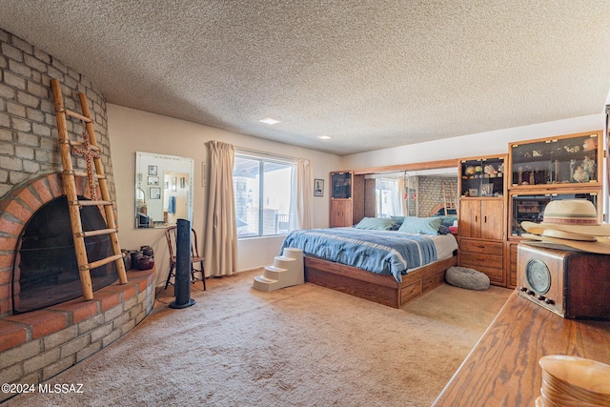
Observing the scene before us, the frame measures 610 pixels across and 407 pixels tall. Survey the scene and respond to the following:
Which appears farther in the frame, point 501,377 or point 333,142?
point 333,142

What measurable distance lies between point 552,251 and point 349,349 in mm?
1731

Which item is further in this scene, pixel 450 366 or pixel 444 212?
pixel 444 212

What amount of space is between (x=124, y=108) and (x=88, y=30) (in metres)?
1.74

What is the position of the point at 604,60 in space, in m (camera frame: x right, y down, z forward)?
(2.57, -1.22, 2.30)

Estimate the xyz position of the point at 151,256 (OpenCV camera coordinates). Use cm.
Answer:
(-192, 67, 335)

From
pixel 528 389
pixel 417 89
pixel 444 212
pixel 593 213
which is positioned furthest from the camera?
pixel 444 212

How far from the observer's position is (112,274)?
9.09 ft

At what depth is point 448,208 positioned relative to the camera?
4863 millimetres

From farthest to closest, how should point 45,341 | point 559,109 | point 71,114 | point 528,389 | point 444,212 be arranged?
point 444,212
point 559,109
point 71,114
point 45,341
point 528,389

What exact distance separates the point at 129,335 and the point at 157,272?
1.49 meters

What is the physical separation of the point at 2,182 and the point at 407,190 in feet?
18.1

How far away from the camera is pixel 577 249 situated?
928 millimetres

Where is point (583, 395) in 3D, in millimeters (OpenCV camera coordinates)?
(465, 319, 448)

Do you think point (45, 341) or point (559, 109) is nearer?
point (45, 341)

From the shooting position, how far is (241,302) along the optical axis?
3305 mm

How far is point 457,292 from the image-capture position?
379 centimetres

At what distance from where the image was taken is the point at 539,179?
3838 mm

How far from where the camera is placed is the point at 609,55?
7.30 ft

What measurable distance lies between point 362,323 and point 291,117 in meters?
2.83

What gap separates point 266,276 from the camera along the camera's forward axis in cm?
393

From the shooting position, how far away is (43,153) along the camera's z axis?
2.29 m

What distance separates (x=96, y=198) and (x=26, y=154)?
0.63 m
